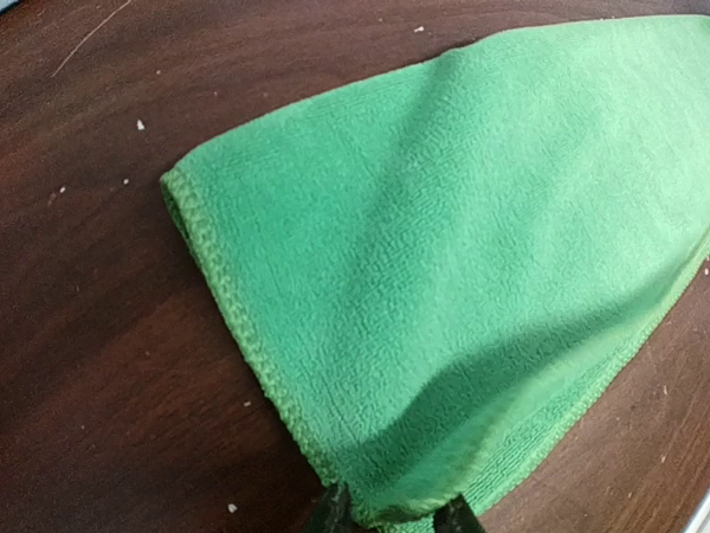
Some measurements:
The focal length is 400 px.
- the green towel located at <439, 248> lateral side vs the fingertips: right
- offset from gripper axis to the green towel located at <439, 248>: 15 millimetres to the right and 48 millimetres up
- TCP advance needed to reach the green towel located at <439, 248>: 60 millimetres
